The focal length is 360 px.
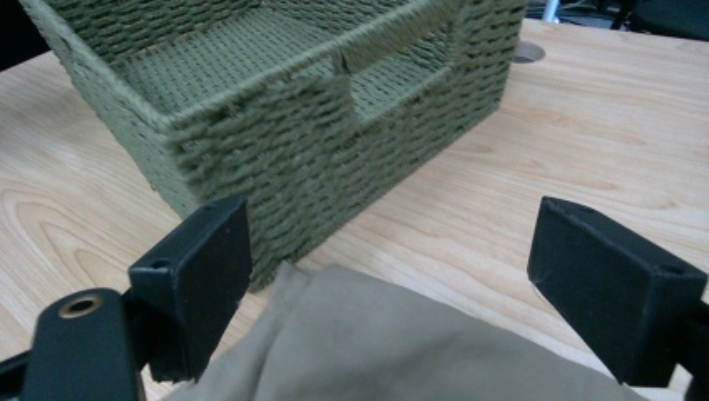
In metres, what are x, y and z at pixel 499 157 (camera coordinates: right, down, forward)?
(0.109, -0.032, 0.273)

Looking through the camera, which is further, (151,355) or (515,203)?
(515,203)

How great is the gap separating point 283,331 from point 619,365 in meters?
0.120

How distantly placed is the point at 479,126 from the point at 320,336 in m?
0.223

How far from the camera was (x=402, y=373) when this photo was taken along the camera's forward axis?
5.93 inches

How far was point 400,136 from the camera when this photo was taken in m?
0.232

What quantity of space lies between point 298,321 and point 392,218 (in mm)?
105

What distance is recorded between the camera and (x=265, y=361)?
5.82 inches

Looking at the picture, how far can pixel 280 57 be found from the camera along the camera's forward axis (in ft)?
1.315

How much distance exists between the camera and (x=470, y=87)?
263 millimetres

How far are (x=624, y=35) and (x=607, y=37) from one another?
1.6cm

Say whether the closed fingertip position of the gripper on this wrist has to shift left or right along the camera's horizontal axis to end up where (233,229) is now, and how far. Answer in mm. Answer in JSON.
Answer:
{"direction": "left", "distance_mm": 37}

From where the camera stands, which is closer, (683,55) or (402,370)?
(402,370)

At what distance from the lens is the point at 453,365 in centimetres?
15.3

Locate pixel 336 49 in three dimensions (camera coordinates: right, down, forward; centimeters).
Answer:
(-0.8, -6.9, 16.6)

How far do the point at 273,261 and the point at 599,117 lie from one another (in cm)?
28.1

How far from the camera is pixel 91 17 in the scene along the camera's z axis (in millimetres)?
395

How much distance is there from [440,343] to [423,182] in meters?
0.129

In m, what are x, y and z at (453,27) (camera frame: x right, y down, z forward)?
(0.060, -0.104, 0.218)

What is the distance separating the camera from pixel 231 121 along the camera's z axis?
0.141 metres

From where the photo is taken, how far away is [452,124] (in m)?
0.272

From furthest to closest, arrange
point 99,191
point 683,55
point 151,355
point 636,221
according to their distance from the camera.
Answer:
1. point 683,55
2. point 99,191
3. point 636,221
4. point 151,355

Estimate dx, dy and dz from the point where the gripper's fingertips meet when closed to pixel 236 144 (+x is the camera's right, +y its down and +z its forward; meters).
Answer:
(-0.057, -0.029, 0.037)

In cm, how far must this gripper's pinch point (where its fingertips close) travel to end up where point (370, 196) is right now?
13.3

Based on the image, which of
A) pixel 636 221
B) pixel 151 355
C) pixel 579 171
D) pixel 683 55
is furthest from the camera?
pixel 683 55

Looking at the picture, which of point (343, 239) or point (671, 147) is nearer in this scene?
point (343, 239)

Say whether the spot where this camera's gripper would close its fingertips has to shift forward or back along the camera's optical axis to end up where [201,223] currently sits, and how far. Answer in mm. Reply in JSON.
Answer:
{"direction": "back", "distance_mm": 33}
